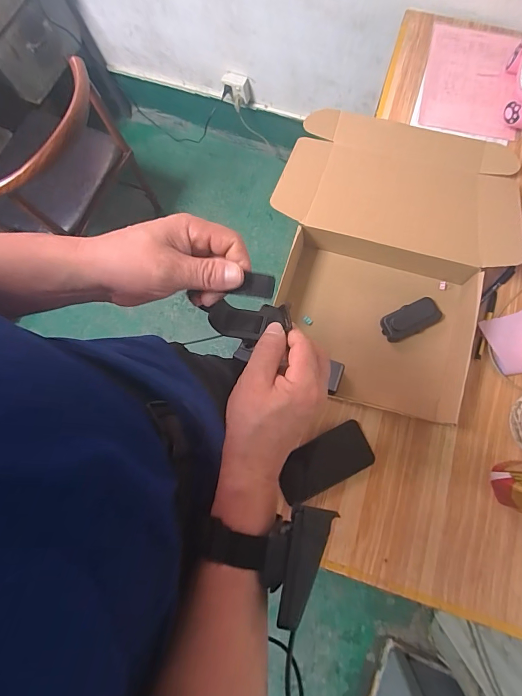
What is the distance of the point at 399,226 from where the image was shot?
61.2 centimetres

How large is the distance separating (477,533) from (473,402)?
0.201m

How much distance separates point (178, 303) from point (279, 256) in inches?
16.75

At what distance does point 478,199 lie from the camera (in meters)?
0.644

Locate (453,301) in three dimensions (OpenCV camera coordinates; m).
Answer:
(0.362, -0.094, 0.642)

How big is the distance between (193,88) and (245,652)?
5.087ft

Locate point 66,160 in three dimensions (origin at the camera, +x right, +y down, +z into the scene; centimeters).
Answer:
(-55.3, -55.7, 105.8)

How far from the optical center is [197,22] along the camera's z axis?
0.994 metres

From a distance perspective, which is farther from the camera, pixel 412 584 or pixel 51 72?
pixel 51 72

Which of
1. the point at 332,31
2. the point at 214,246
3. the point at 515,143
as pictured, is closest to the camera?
the point at 214,246

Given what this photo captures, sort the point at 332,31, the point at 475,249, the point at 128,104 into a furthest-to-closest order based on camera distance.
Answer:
the point at 128,104 → the point at 332,31 → the point at 475,249

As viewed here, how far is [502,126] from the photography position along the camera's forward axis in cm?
67.1

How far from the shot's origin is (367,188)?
675 millimetres

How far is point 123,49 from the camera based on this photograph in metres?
1.190

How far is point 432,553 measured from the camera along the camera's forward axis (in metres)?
0.613

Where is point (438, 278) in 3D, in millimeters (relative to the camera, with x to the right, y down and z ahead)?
(341, -139, 653)

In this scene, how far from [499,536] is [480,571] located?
6.1cm

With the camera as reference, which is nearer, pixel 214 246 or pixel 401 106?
pixel 214 246

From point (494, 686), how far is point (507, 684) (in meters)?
0.057

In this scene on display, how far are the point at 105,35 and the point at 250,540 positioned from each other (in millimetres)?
1561

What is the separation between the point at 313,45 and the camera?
938 mm

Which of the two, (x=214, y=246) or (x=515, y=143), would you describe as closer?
(x=214, y=246)

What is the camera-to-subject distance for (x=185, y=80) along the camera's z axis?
1.243m
